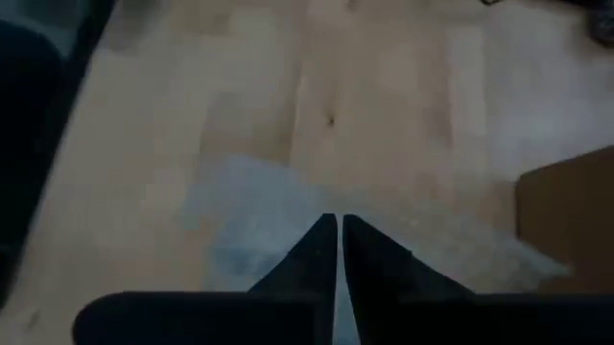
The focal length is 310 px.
Q1. Please verify whether the lens is less than 40 centimetres from the bubble wrap at pixel (x=287, y=235).
A1. Yes.

Q2. Pixel (x=485, y=114) and pixel (x=461, y=246): which of them is farther from the lens?
A2. Pixel (x=485, y=114), I'd say.

Q3. How far off is pixel (x=524, y=246) from whoever took this picture?
A3. About 30.9 centimetres.

Q4. Tell me the distance between the camera and pixel (x=151, y=212).
A4. About 26.9 centimetres from the camera.

Q5. What's the distance from my viewpoint to pixel (x=420, y=131)?
A5. Approximately 34.0 centimetres.

Q6. how far away is pixel (x=578, y=109) from the camera in this shot
A6. 38.9 centimetres or so.

Q7. Looking at this photo, what's the depth of pixel (x=554, y=61)?
A7. Close to 40.5 centimetres.

